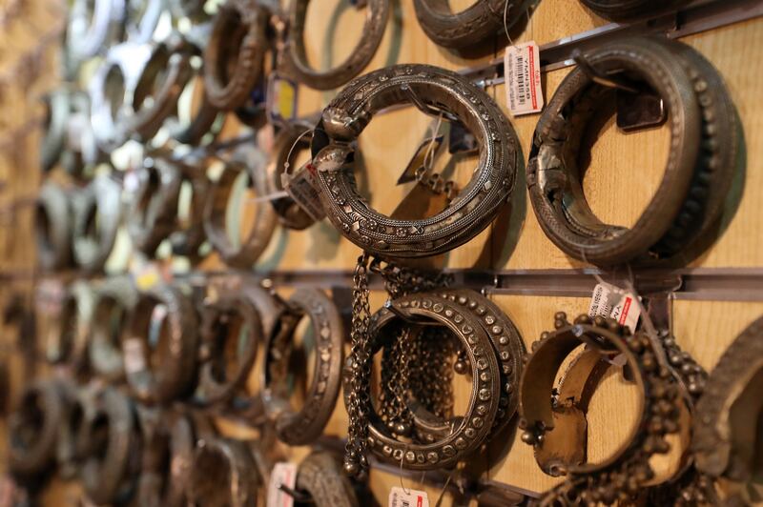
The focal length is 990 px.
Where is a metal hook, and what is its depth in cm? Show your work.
Location: (599, 74)
Endpoints: (571, 55), (637, 92)
Size in pixels = √((637 - 571)² + (92 - 55)²) = 76 px
Physical size ≈ 3.2 cm
Depth = focal length · physical size / size in pixels = 990 · 3.2 / 76 = 41.7 cm
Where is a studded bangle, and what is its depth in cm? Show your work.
Location: (682, 171)
Endpoints: (569, 254), (703, 58)
Size in pixels = √((703 - 569)² + (254 - 58)²) = 237 px
Physical size ≈ 9.6 cm
Depth = focal length · physical size / size in pixels = 990 · 9.6 / 237 = 40.1 cm
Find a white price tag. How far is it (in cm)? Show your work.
Location: (523, 78)
Endpoints: (522, 44), (525, 113)
Size in pixels = √((525 - 522)² + (113 - 44)²) = 69 px
Physical size ≈ 3.3 cm
Depth = focal length · physical size / size in pixels = 990 · 3.3 / 69 = 47.3 cm
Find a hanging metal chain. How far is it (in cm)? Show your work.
Location: (360, 373)
Endpoints: (356, 476), (363, 253)
Size in pixels = √((363 - 356)² + (476 - 253)²) = 223 px
Physical size ≈ 10.8 cm
Depth = focal length · physical size / size in pixels = 990 · 10.8 / 223 = 47.9 cm
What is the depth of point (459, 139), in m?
0.50
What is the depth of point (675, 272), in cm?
41.5
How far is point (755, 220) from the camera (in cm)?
39.6
